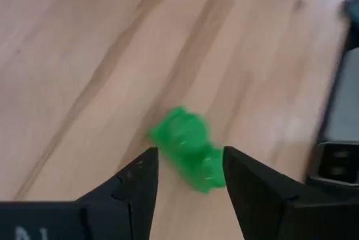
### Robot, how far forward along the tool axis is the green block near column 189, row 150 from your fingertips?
1.3 in from the fingertips.

